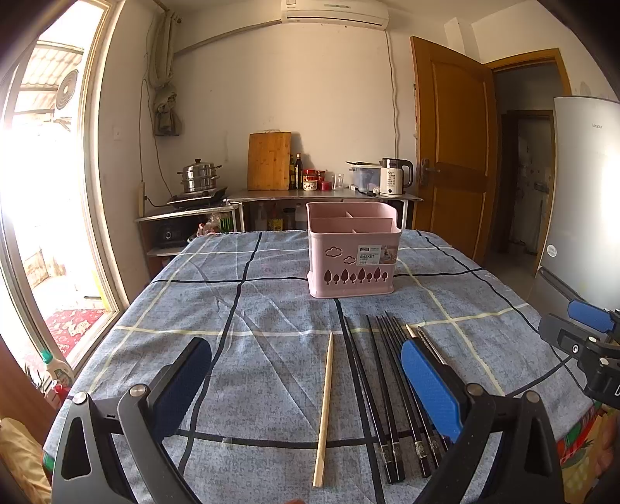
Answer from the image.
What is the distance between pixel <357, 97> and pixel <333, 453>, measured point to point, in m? 1.96 m
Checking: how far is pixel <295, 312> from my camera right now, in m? 0.35 m
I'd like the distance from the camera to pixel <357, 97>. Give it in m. 1.42 m
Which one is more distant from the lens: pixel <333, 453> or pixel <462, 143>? Pixel <462, 143>
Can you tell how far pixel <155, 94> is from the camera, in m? 1.14 m
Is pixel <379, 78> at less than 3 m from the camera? Yes
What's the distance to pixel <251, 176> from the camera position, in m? 1.61 m
